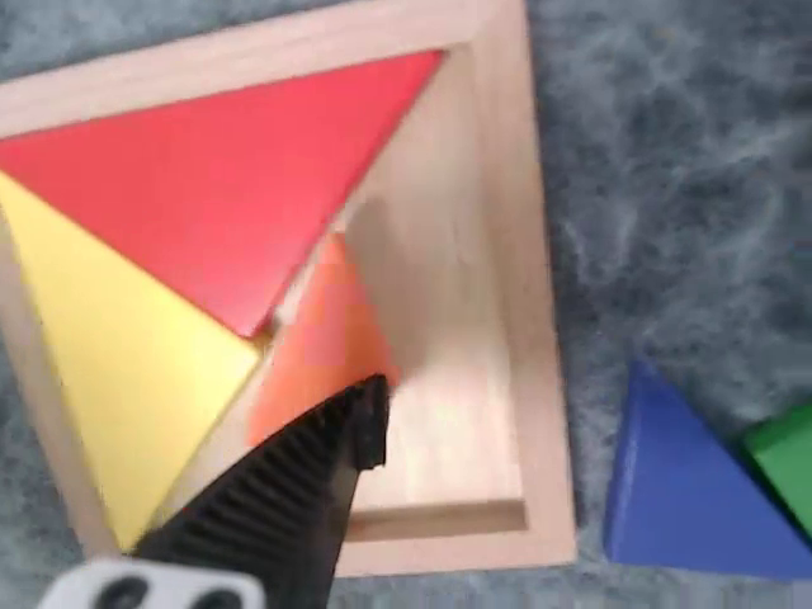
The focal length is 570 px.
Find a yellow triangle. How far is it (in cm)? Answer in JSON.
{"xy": [150, 371], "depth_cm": 12.8}
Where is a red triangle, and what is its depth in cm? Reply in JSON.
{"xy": [216, 190], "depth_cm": 11.3}
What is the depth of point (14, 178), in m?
0.118
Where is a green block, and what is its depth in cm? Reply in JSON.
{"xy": [779, 444], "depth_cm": 11.5}
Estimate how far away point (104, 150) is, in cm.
11.3
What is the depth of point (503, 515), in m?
0.135
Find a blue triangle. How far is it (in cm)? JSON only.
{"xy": [687, 508], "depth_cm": 12.2}
